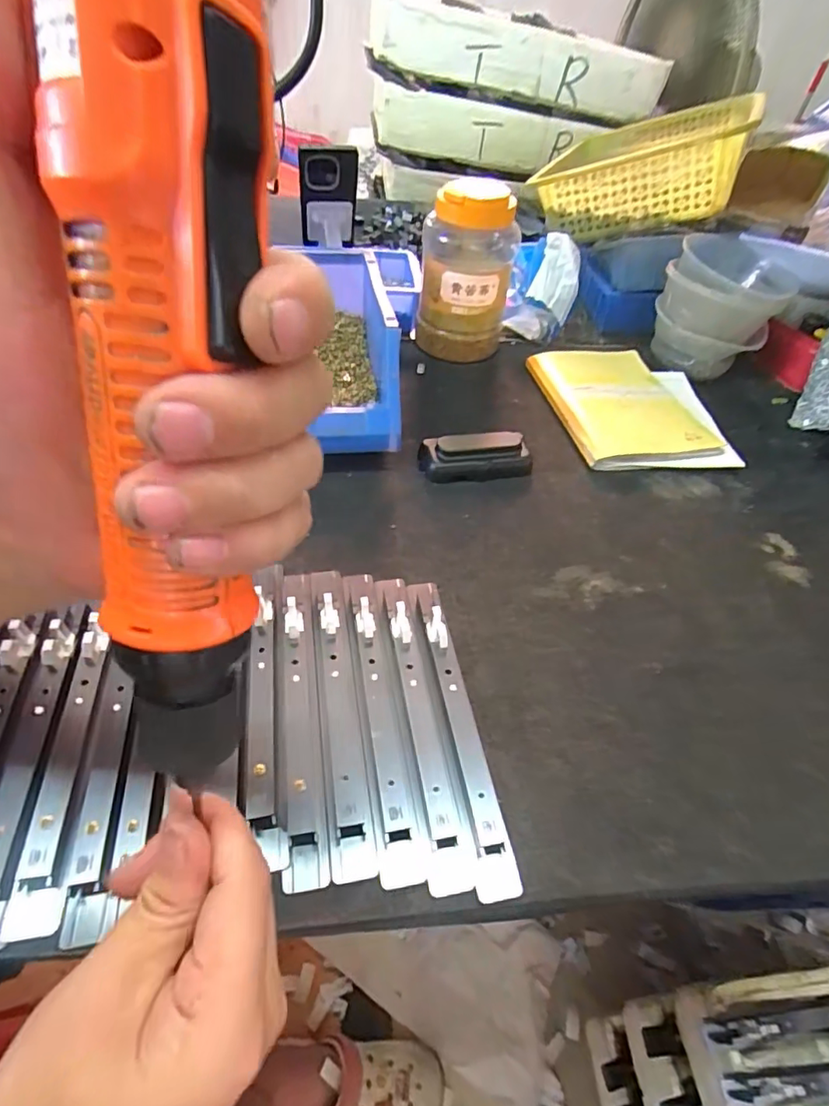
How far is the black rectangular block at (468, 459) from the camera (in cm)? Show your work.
Edges: (417, 461), (530, 453)
Actual size ≈ 11.0 cm
Size in the image = √((530 - 417)² + (461 - 453)²) = 113 px
Focal length ≈ 520 px
Depth = focal length · actual size / size in the image = 520 · 11.0 / 113 = 50.6 cm
